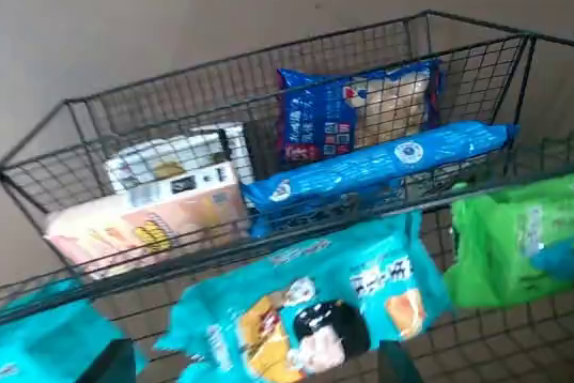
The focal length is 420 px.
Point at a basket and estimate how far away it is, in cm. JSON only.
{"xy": [520, 357], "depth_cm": 61.8}
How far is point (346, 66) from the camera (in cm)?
50.7
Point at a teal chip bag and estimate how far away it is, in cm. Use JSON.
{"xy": [263, 325], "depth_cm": 15.4}
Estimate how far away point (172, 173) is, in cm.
45.5
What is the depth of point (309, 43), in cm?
49.5
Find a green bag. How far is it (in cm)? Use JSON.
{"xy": [541, 239], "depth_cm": 15.2}
